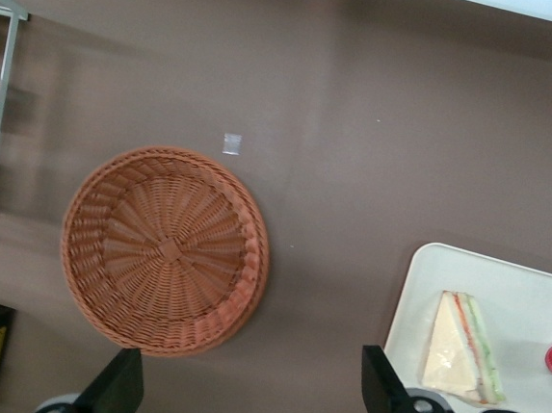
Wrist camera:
forward distance from the gripper tips along the gripper's axis to the round reddish-brown basket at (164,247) - 39.2 cm.
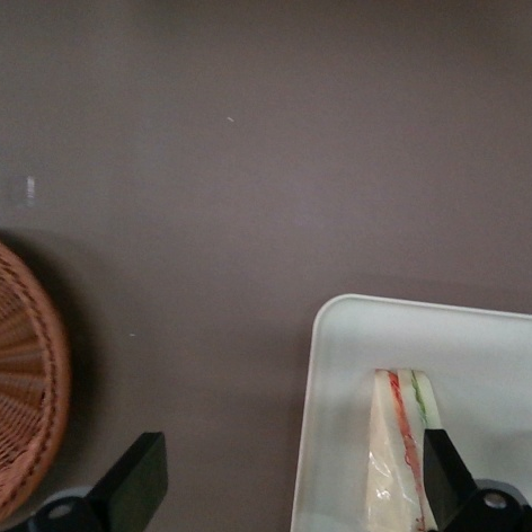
forward distance from the gripper tips along the gripper's axis to the round reddish-brown basket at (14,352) - 23.9 cm.
